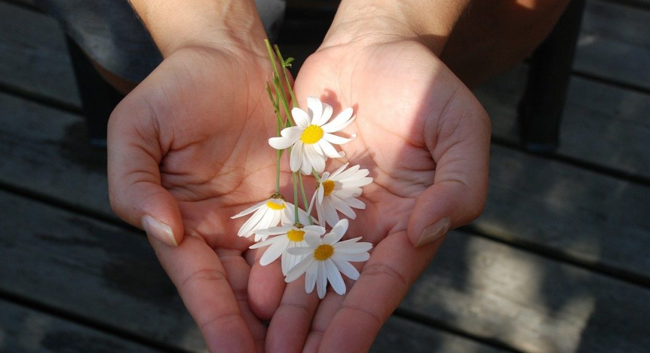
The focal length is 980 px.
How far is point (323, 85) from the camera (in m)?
0.55
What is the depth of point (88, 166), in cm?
73.6
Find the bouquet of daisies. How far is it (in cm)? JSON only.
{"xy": [327, 196], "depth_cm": 50.2}
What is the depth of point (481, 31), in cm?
62.2
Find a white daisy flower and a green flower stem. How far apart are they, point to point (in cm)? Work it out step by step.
White daisy flower: at (313, 136), depth ≈ 51.4 cm
Green flower stem: at (277, 80), depth ≈ 52.8 cm
Gap in the image plane ≈ 3.6 cm
Depth gap = 52.8 − 51.4 = 1.4 cm
Straight-line distance = √(gap in the image plane² + depth gap²) = √(3.6² + 1.4²) = 3.9 cm
